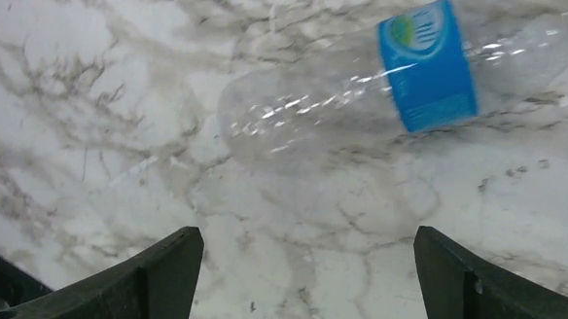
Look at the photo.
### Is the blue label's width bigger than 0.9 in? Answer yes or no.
yes

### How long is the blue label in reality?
2.3 in

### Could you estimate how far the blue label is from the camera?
7.9 in

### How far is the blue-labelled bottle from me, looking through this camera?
7.7 in

